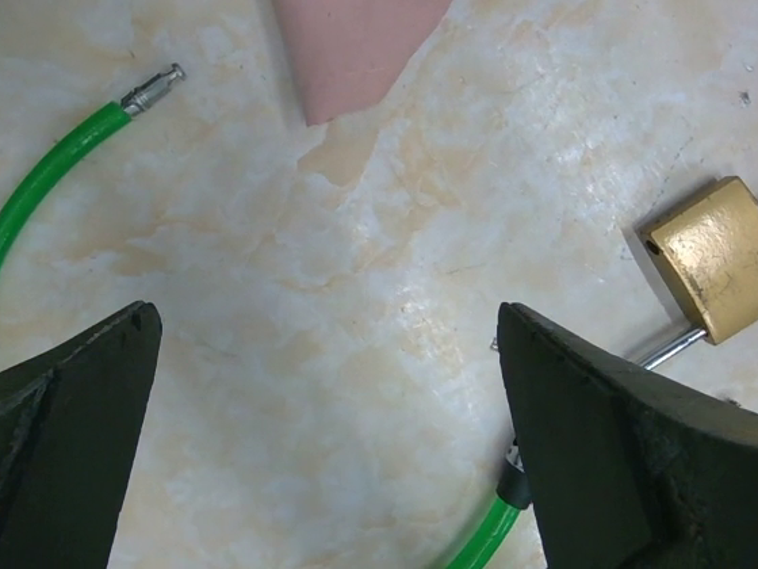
How far into the scene is the gold padlock at (722, 258), counting from the camera?
Answer: 27.2 centimetres
Is the gold padlock at (722, 258) to your left, gripper-wise?
Answer: no
